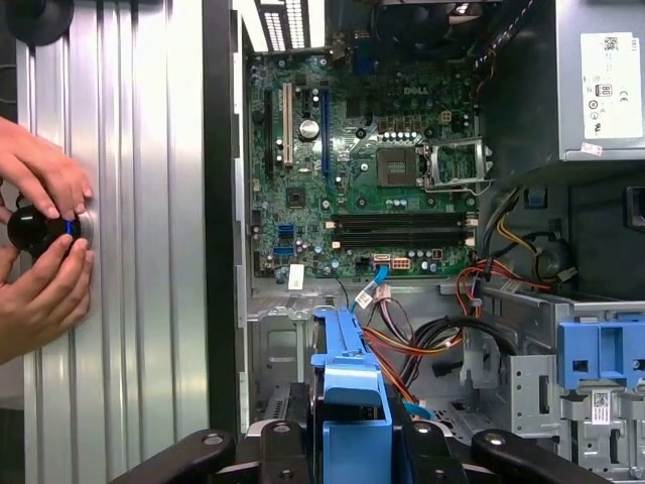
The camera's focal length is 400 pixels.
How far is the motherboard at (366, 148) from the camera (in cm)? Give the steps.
Actual size ~ 21.8 cm
Endpoints: (366, 73), (366, 273)
Apparent size = 273 - 73 = 200 px
Distance from the camera = focal length * actual size / apparent size = 400 * 21.8 / 200 = 43.6 cm
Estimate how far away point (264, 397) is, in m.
0.445
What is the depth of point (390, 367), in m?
0.382
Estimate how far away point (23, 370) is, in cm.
46.6
